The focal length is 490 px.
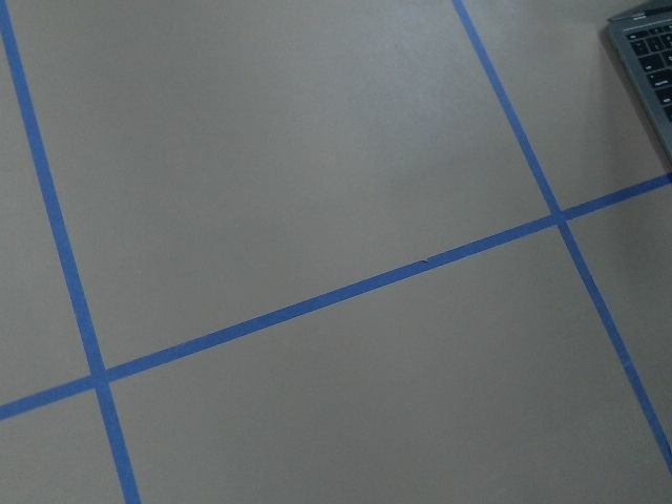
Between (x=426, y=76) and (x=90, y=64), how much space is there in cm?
26.0

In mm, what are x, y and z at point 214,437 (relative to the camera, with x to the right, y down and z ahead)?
(-85, 129, 342)

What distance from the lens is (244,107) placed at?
14.69 inches

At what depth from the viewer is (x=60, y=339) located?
33.0 cm

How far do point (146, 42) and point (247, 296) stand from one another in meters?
0.20

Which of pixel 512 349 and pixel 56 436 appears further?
pixel 512 349

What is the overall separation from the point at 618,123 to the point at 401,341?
28.1 centimetres

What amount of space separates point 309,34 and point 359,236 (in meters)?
0.17

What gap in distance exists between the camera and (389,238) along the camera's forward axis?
1.257 feet

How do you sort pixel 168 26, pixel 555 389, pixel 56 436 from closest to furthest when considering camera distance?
pixel 56 436, pixel 168 26, pixel 555 389

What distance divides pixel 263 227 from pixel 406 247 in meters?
0.11

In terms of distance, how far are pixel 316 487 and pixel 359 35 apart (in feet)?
1.16

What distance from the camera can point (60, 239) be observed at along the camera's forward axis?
33.8 centimetres

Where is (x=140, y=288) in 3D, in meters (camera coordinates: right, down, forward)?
(-0.138, 0.024, 0.344)

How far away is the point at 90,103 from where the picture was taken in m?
0.35

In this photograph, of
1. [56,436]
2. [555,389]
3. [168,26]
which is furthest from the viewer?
[555,389]

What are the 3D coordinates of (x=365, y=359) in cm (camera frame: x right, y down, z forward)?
(2.3, 8.0, 36.9)

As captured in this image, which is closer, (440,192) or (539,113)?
(440,192)

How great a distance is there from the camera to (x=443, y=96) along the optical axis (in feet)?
1.33

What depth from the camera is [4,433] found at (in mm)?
318

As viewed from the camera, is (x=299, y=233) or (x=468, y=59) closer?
(x=299, y=233)

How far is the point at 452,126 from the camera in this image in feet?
1.33

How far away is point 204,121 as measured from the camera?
1.201 ft
